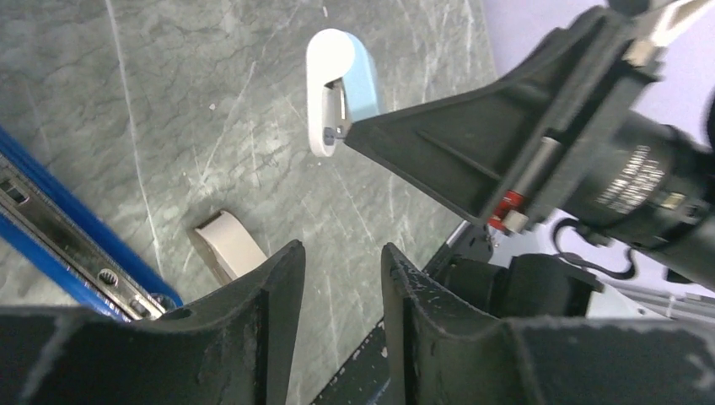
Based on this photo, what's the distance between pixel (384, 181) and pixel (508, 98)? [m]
0.209 meters
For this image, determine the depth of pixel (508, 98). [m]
0.158 meters
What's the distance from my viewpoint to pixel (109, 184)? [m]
0.204 meters
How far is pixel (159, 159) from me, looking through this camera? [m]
0.221 meters
